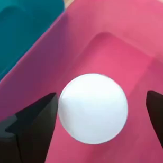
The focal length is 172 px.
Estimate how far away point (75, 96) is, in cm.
10.9
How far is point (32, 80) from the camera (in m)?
0.152
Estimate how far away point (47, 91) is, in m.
0.184
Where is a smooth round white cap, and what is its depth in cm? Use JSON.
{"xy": [93, 108], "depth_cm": 10.6}
